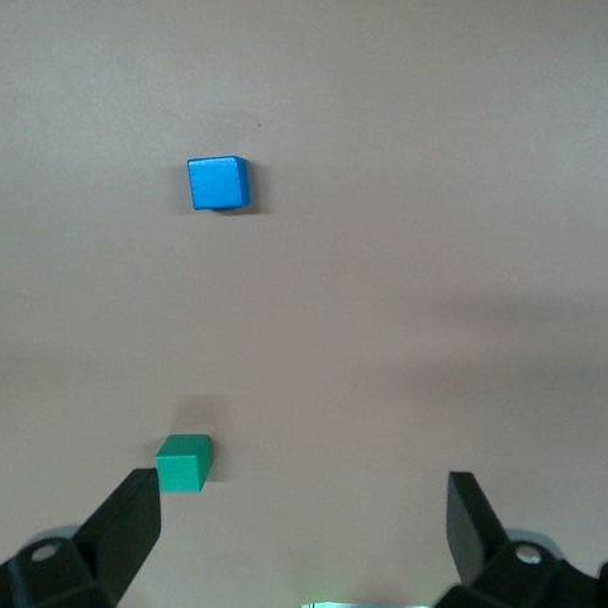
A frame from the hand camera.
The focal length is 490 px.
Does the blue block measure less than 3 centimetres from side to side?
1. No
2. Yes
1

